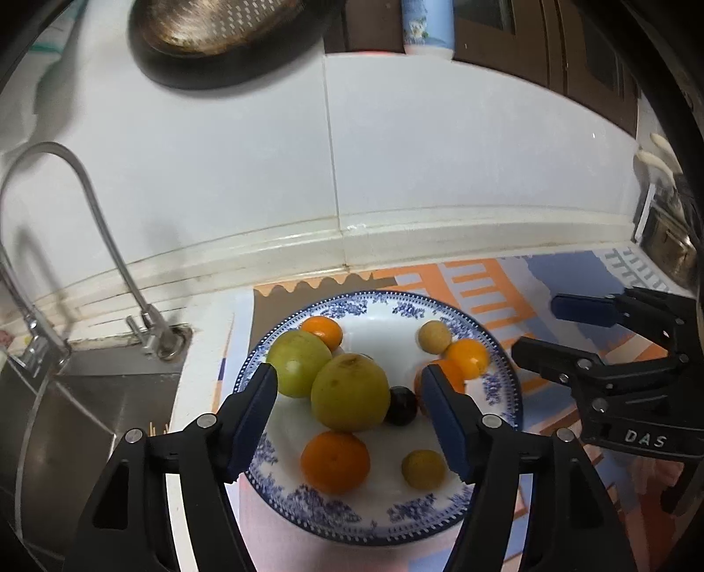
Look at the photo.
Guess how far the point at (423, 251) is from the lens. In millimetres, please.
328 millimetres.
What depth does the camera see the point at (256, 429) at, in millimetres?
85 millimetres.
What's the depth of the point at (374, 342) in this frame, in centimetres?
23.0 centimetres.
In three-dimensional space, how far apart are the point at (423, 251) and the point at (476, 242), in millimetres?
80 millimetres.
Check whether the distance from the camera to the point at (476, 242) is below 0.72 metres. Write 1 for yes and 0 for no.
1
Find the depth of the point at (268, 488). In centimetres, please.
13.2 centimetres.
